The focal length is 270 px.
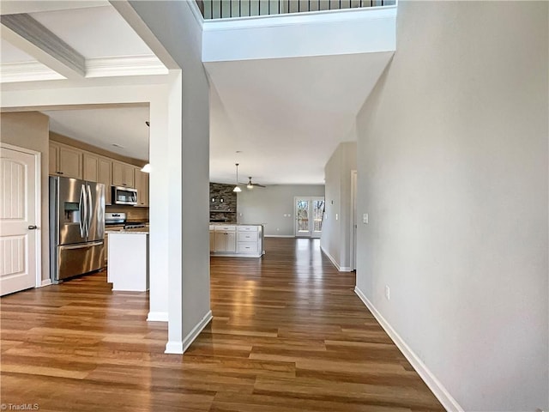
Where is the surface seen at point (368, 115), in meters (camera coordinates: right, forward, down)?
(1.11, 3.17, -1.06)

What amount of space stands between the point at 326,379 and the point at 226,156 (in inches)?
213

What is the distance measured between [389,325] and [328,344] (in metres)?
0.63

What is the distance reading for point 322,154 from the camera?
613 cm

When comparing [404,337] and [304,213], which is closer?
[404,337]

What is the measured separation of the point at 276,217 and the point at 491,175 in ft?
37.6

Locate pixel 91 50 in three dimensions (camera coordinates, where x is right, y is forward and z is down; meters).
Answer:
(-1.62, 2.39, -1.38)

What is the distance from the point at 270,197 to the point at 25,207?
9.45 m

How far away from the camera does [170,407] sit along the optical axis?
157 centimetres

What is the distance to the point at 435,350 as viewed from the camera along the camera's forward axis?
1703mm

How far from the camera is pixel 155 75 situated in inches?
101

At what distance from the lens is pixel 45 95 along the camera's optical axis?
283 centimetres

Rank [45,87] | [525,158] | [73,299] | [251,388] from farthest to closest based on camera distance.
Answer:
1. [73,299]
2. [45,87]
3. [251,388]
4. [525,158]

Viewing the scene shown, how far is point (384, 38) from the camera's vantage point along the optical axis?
2379mm

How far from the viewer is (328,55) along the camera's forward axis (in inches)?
94.5

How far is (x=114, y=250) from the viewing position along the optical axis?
3.81 meters

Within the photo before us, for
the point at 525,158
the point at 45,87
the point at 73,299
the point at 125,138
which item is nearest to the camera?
the point at 525,158

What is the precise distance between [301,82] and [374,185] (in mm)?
1352

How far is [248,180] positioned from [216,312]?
28.0ft

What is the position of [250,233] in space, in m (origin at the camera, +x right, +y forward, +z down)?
(-0.63, 6.92, 0.69)

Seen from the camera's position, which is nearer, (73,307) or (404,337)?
(404,337)

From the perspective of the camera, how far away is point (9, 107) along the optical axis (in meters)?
2.93

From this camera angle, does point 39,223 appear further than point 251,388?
Yes
